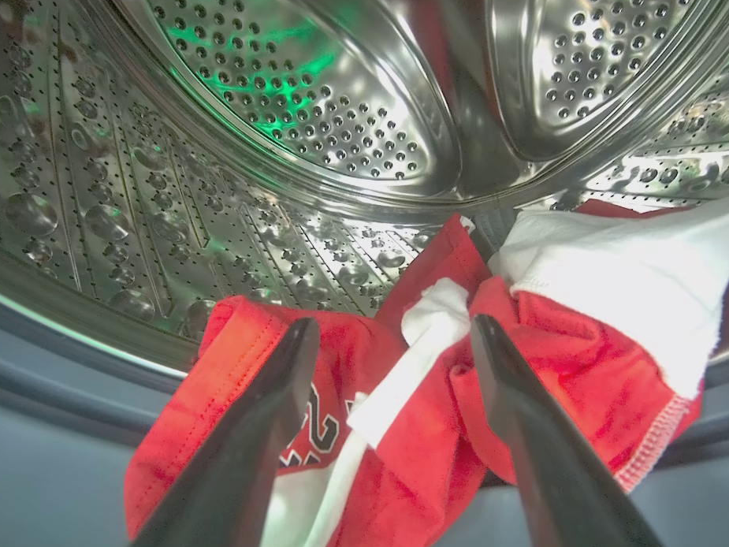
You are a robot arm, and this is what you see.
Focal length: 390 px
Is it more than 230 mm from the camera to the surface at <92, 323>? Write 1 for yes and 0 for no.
0
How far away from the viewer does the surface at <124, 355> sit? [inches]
About 6.3 in.
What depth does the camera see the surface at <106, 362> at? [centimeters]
The depth is 15.8 cm.
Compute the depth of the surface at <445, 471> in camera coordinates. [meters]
0.121 m.
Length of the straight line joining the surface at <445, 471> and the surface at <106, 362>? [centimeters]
I'd say 13.5 cm.
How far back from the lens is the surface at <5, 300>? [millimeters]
I'd estimate 144 mm.
